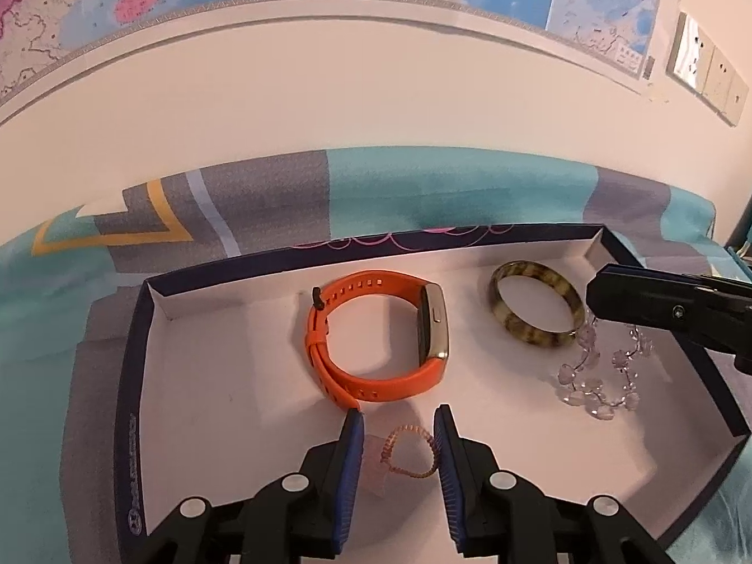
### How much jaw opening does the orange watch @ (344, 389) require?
5.9 cm

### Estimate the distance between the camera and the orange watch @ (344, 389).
13.2 cm

